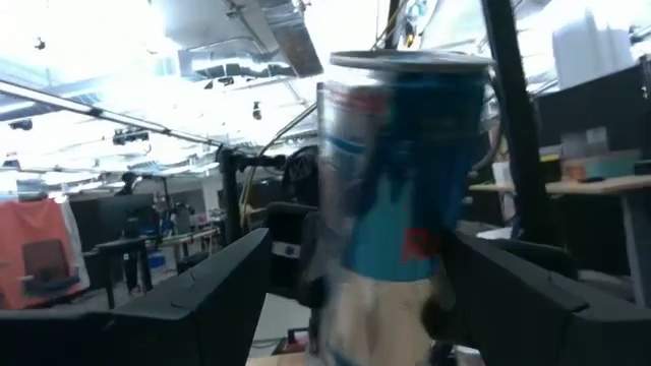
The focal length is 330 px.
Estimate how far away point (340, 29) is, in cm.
313.1
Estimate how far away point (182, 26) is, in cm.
309.0
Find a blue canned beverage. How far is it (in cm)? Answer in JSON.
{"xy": [403, 97], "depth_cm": 8.5}
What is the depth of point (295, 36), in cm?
311.8
